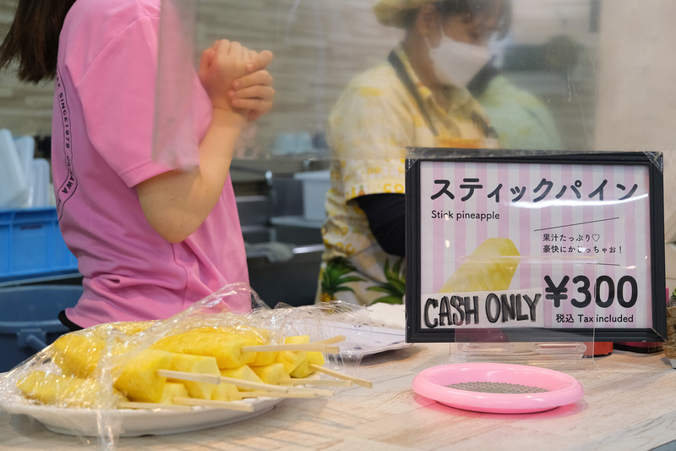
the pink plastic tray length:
21 centimeters.
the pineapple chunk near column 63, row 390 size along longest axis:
12 centimeters.
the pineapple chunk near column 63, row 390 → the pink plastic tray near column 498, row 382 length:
53 centimeters.
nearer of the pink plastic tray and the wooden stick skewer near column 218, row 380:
The wooden stick skewer.
